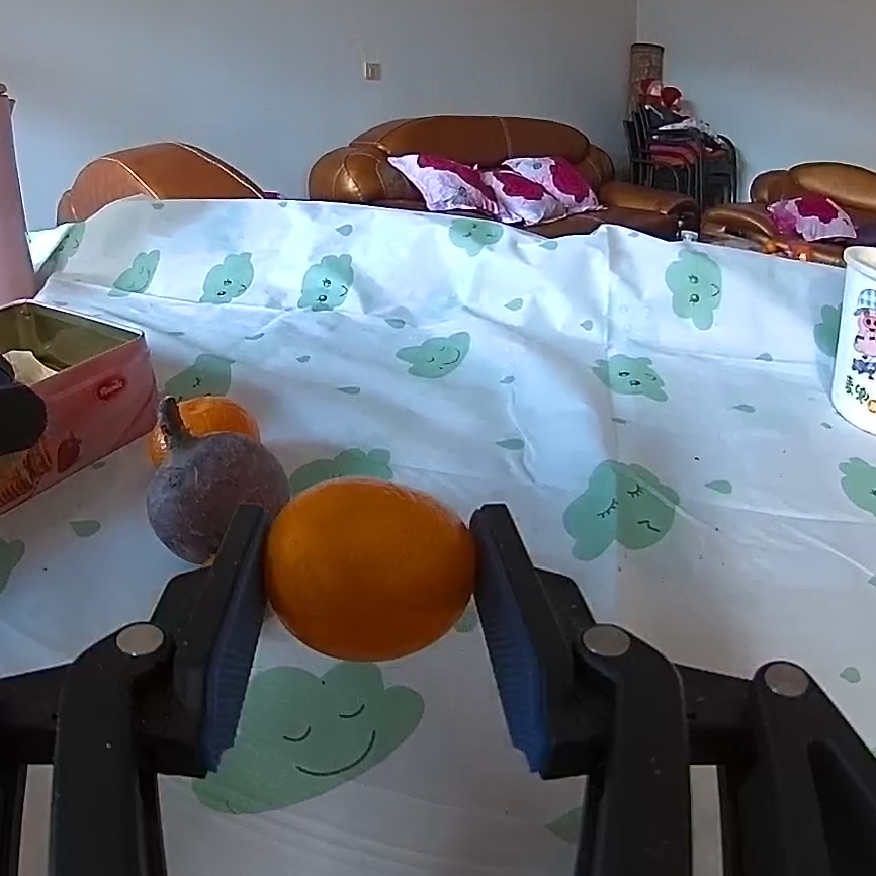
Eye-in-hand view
**Question:** Sliding the large orange at [367, 565] toward the dull purple-grey round fruit at [215, 474]? Push it left or right, as the camera sees it?
**Answer:** Left.

**Question:** Someone behind the camera has a finger on the dull purple-grey round fruit at [215, 474]. Should I tell them to slide it left or right to reach the large orange at [367, 565]?
**Answer:** Right.

**Question:** Is the claim 'the dull purple-grey round fruit at [215, 474] is nearer the camera than the large orange at [367, 565]' true?
**Answer:** No.

**Question:** In a depth map where nearer surfaces are rendered brighter, which of the dull purple-grey round fruit at [215, 474] or the large orange at [367, 565] would appear darker?
**Answer:** The dull purple-grey round fruit.

